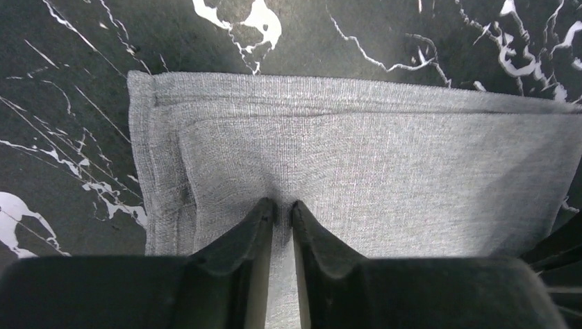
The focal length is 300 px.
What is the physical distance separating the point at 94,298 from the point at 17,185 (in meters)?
0.126

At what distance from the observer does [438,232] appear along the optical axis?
0.615 ft

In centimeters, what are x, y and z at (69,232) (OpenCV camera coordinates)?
(-9.9, 3.0, 13.0)

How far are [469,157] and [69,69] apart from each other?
0.199 meters

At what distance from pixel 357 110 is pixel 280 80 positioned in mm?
42

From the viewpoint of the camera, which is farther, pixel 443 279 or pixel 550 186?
pixel 550 186

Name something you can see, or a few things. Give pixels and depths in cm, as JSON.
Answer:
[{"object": "napkin", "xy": [386, 158], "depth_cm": 16.2}]

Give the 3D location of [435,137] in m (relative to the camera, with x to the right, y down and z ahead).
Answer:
(0.079, -0.015, 0.164)

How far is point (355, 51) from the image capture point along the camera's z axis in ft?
0.453

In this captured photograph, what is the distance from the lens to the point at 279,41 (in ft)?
0.420

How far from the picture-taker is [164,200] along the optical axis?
0.136 meters

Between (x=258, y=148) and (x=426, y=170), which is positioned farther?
(x=426, y=170)

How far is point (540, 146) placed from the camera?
18.1 centimetres

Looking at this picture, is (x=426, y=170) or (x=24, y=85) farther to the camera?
(x=426, y=170)

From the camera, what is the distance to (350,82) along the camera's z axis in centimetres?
14.2

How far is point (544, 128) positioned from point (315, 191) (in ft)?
0.466

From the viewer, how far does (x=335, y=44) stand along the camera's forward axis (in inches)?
5.30

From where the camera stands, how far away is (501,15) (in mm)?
152
